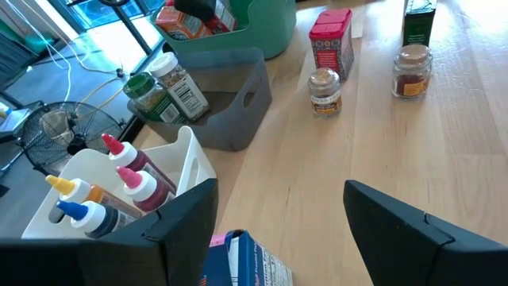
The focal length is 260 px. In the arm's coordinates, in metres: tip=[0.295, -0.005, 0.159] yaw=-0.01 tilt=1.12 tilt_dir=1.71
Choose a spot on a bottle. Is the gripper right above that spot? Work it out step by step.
Bottle: pixel (78, 191)
Spot straight below the gripper: below the picture
Error right in the picture ≈ -0.232 m
Error up in the picture ≈ 0.088 m
Picture right, in the arm's axes = (cos(yaw), sin(yaw)) = (cos(-0.01), sin(-0.01)) = (1.000, -0.010)
Picture up, in the arm's axes = (-sin(yaw), cos(yaw)) = (0.010, 1.000)
Move = error right * picture right + error up * picture up = -0.232 * (1.000, -0.010) + 0.088 * (0.010, 1.000) = (-0.231, 0.090) m
Goal = tip + move = (0.295, -0.005) + (-0.231, 0.090) = (0.064, 0.085) m
Length of the move = sqrt((-0.231)^2 + 0.090^2) = 0.248 m
Lined up (within 0.02 m)? 0.248 >= 0.02, so no
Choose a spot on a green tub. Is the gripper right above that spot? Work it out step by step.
Green tub: pixel (265, 16)
Spot straight below the gripper: below the picture
Error right in the picture ≈ -0.017 m
Error up in the picture ≈ 0.381 m
Picture right, in the arm's axes = (cos(yaw), sin(yaw)) = (cos(-0.01), sin(-0.01)) = (1.000, -0.010)
Picture up, in the arm's axes = (-sin(yaw), cos(yaw)) = (0.010, 1.000)
Move = error right * picture right + error up * picture up = -0.017 * (1.000, -0.010) + 0.381 * (0.010, 1.000) = (-0.013, 0.381) m
Goal = tip + move = (0.295, -0.005) + (-0.013, 0.381) = (0.282, 0.376) m
Length of the move = sqrt((-0.013)^2 + 0.381^2) = 0.381 m
Lined up (within 0.02 m)? 0.381 >= 0.02, so no
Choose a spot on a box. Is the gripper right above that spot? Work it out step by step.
Box: pixel (418, 36)
Spot straight below the gripper: below the picture
Error right in the picture ≈ 0.170 m
Error up in the picture ≈ 0.258 m
Picture right, in the arm's axes = (cos(yaw), sin(yaw)) = (cos(-0.01), sin(-0.01)) = (1.000, -0.010)
Picture up, in the arm's axes = (-sin(yaw), cos(yaw)) = (0.010, 1.000)
Move = error right * picture right + error up * picture up = 0.170 * (1.000, -0.010) + 0.258 * (0.010, 1.000) = (0.173, 0.256) m
Goal = tip + move = (0.295, -0.005) + (0.173, 0.256) = (0.468, 0.251) m
Length of the move = sqrt(0.173^2 + 0.256^2) = 0.309 m
Lined up (within 0.02 m)? 0.309 >= 0.02, so no
